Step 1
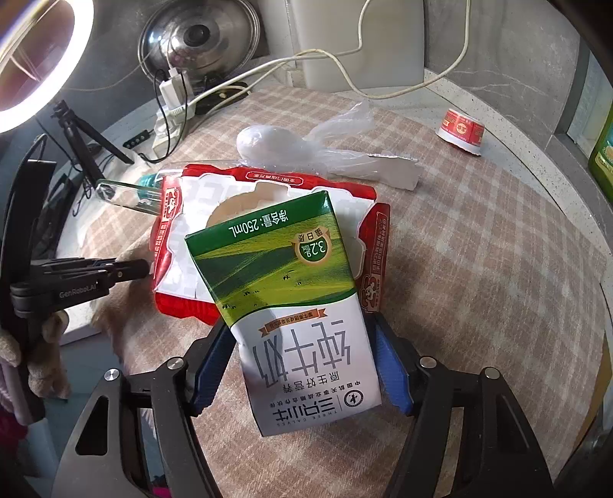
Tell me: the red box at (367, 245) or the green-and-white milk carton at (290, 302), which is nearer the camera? That would be the green-and-white milk carton.
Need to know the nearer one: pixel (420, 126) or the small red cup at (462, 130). The small red cup at (462, 130) is closest.
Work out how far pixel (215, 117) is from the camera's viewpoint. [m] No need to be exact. 0.35 metres from the camera.
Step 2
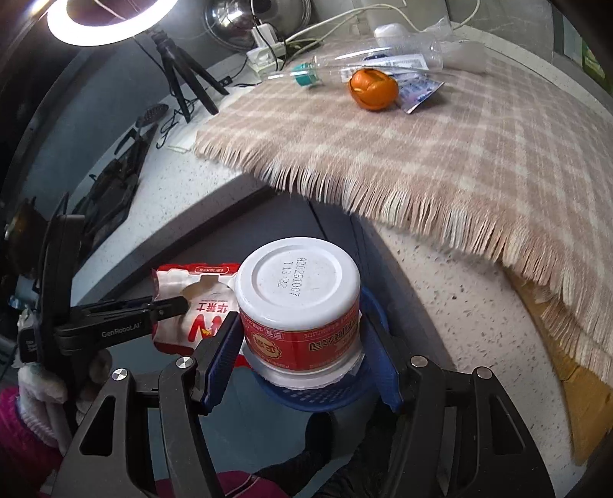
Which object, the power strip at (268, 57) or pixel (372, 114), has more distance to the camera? The power strip at (268, 57) lies farther out.
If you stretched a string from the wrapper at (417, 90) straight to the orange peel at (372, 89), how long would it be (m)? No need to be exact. Best guess: 0.06 metres.
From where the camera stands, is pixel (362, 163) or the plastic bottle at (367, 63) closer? I'd say pixel (362, 163).
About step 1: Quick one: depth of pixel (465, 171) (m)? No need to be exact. It's 0.22 metres away.
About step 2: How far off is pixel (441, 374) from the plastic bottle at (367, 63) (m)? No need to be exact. That's roughly 0.34 metres.
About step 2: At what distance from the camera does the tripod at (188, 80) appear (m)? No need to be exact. Maybe 0.28 metres.
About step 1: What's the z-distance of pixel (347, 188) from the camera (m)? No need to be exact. Close to 0.14 metres.
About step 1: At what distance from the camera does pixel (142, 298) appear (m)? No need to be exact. Roughly 0.19 metres.
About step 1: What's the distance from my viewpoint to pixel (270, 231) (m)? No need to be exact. It's roughly 0.09 metres from the lens.
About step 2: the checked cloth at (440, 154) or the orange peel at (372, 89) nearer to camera The checked cloth, by the look of it.
